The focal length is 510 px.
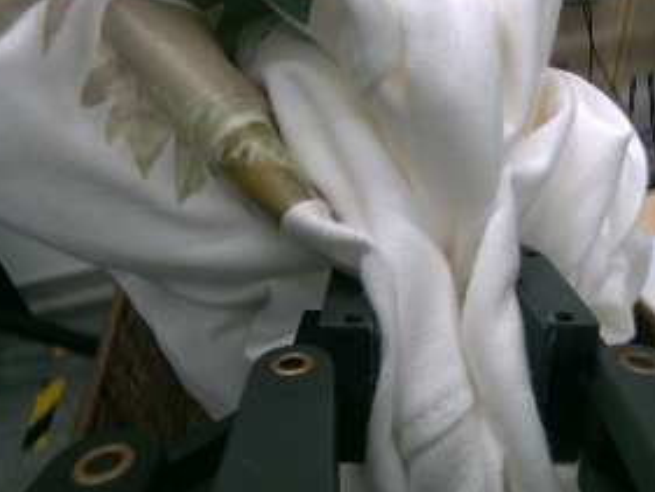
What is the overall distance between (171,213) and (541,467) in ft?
0.252

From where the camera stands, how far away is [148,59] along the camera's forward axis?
3.61 inches

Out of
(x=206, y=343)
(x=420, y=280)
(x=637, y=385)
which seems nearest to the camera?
(x=637, y=385)

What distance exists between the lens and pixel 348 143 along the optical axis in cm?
8.8

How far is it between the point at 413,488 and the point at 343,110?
2.49 inches

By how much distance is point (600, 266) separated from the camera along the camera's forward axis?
10.5cm

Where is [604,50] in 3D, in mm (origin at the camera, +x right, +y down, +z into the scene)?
(813, -575, 1405)

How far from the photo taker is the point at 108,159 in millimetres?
95

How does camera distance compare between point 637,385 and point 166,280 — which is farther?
point 166,280

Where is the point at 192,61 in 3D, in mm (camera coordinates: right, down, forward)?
(-23, -32, 91)

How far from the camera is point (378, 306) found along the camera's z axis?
82 mm

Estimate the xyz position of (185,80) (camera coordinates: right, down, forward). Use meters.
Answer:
(-0.024, -0.029, 0.091)

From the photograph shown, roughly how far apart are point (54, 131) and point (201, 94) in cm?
2.7

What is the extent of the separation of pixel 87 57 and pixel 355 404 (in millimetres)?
75

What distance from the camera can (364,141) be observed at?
8.8 cm

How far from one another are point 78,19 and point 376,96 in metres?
0.053

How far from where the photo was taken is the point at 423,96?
8.1 cm

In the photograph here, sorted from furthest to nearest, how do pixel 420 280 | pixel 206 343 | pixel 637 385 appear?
pixel 206 343 > pixel 420 280 > pixel 637 385

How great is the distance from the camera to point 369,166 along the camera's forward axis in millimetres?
87

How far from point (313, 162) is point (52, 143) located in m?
0.046

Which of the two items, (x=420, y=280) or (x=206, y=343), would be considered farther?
(x=206, y=343)

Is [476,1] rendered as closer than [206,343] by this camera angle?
Yes

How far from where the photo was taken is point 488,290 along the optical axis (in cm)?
8.1
